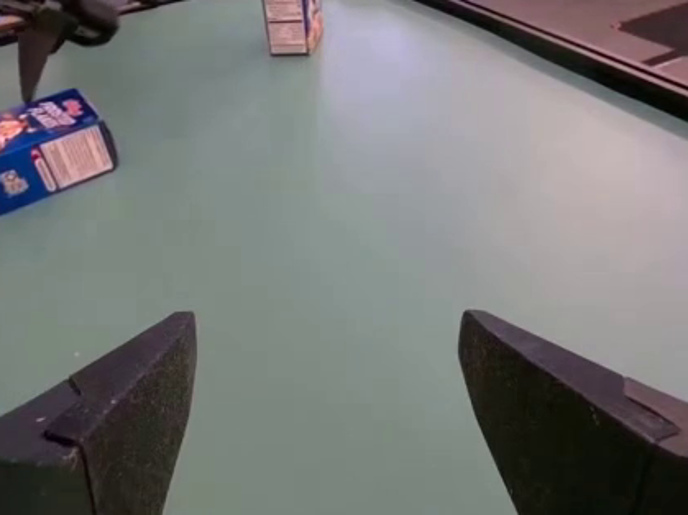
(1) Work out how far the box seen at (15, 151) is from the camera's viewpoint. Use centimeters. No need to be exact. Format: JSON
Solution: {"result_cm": 35}
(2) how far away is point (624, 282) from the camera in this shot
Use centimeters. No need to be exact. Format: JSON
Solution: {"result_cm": 30}
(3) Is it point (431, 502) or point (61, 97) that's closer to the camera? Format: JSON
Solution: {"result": "point (431, 502)"}
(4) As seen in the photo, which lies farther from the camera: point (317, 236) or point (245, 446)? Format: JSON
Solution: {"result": "point (317, 236)"}
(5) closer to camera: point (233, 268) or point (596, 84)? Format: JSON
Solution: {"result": "point (233, 268)"}
